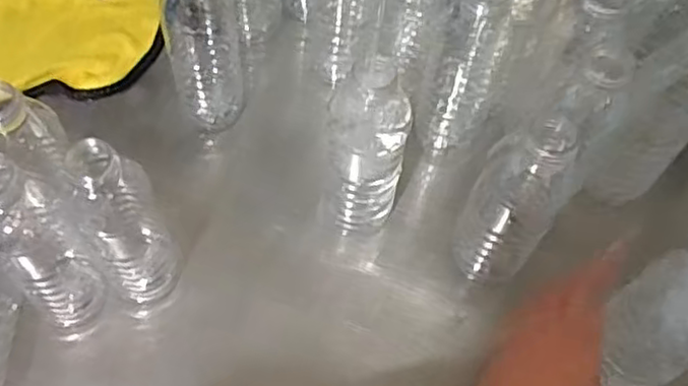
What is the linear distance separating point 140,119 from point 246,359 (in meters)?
0.23

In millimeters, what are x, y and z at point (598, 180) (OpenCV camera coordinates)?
(196, -10, 576)

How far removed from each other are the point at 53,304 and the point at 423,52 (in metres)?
0.36

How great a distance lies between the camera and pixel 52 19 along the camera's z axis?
2.208 feet

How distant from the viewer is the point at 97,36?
666mm

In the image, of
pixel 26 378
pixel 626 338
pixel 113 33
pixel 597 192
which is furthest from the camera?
pixel 113 33

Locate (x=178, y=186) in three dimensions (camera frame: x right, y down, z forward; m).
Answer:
(-0.147, -0.006, 0.622)

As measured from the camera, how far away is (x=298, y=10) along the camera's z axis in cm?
68.6

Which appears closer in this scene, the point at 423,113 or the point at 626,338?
the point at 626,338

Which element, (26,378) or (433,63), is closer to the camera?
(26,378)

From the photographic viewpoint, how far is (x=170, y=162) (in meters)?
0.62

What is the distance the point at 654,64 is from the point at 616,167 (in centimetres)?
9.0

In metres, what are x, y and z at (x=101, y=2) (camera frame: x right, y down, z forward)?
(-0.239, -0.188, 0.688)

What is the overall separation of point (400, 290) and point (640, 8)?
0.886ft

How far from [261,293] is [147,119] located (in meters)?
0.20

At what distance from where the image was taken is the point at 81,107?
24.76 inches

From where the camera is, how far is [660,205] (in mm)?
745

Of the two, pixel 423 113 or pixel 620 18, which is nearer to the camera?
pixel 620 18

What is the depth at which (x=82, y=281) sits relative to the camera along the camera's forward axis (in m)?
0.54

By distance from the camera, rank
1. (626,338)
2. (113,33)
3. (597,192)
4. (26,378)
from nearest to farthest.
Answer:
1. (626,338)
2. (26,378)
3. (597,192)
4. (113,33)

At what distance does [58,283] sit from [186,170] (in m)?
0.15

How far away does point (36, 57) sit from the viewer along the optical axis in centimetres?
64.5

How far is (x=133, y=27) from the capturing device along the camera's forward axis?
0.68 metres
